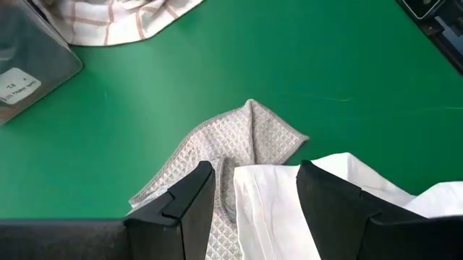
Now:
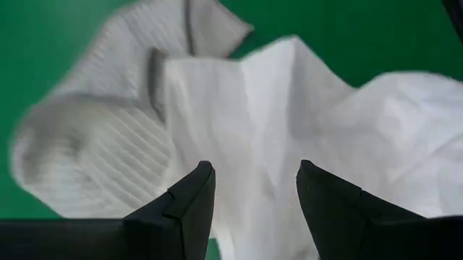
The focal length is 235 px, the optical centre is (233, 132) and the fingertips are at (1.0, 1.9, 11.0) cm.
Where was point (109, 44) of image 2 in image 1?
[191, 151]
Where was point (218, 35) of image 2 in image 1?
[278, 144]
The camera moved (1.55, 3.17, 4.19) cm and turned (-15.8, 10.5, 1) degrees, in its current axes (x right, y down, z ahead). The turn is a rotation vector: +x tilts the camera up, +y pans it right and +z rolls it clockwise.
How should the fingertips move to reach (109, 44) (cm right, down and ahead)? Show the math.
Same point in image 1: (191, 151)
Lens distortion: small
Corrected for the turn = (191, 151) rotated by (15.8, -10.5, -1) degrees = (143, 86)
Shift in y = 86 - 44 = 42 px
Pixels from centre = 86 - 132 = -46 px
Depth = (focal length * move down - pixels from centre * move ahead) / shift = (235 * 3.17 - (-46) * 4.19) / 42 = (744.95 - (-192.74)) / 42 = 937.69 / 42 = 22.3 cm
Right of the camera ≈ -11.9 cm
Down from the camera ≈ -8.5 cm
From the fingertips = (right, down, depth) - fingertips = (-11.9, -8.5, 22.3) - (1.0, 1.9, 11.0) = (-12.9, -10.4, 11.3) cm
Between the fingers? no
